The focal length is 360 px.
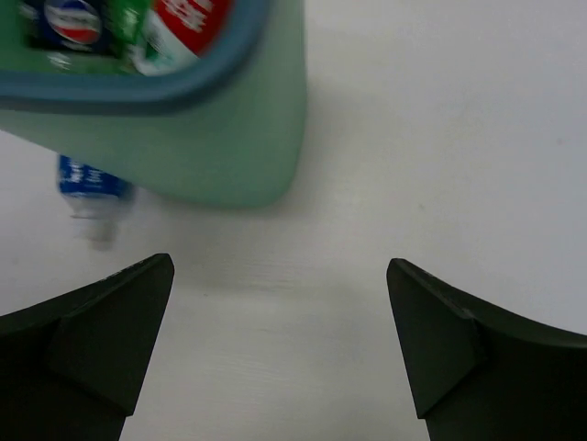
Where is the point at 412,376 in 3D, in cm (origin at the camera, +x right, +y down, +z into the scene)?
(4.0, 5.0, 11.9)

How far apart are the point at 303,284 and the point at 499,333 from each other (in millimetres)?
308

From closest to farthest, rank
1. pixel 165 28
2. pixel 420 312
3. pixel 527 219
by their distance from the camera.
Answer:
1. pixel 420 312
2. pixel 165 28
3. pixel 527 219

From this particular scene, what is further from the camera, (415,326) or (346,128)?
(346,128)

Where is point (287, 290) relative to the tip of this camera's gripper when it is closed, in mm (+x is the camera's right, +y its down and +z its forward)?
(0, 51, 226)

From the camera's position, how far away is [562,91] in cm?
37.7

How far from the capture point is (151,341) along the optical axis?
0.132 metres

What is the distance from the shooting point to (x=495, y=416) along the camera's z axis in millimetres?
71

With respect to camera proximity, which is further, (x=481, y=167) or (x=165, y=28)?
(x=481, y=167)

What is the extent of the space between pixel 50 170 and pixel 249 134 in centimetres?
34.4

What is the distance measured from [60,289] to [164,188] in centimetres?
19.2

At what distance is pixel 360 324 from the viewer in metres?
0.363

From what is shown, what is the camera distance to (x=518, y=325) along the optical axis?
79 mm

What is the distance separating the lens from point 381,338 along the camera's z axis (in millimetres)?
359

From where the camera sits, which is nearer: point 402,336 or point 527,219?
point 402,336

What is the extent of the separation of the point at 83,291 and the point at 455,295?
10.5cm

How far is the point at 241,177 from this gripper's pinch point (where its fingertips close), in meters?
0.143

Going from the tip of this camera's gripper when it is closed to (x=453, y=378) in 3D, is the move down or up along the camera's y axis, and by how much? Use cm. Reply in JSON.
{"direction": "down", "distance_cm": 2.1}

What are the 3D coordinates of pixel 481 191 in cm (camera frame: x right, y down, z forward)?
(19.4, -3.6, 37.0)

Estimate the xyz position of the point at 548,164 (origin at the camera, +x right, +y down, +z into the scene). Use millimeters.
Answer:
(263, -63, 367)

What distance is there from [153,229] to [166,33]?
23.5 centimetres

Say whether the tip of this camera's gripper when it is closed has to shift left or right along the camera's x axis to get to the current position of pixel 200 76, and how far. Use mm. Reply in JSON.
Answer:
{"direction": "left", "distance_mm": 30}

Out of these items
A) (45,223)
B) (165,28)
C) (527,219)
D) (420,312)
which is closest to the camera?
(420,312)

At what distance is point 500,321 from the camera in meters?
0.082

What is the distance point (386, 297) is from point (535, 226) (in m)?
0.166

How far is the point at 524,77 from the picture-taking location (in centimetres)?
38.3

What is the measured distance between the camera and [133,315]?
0.379 ft
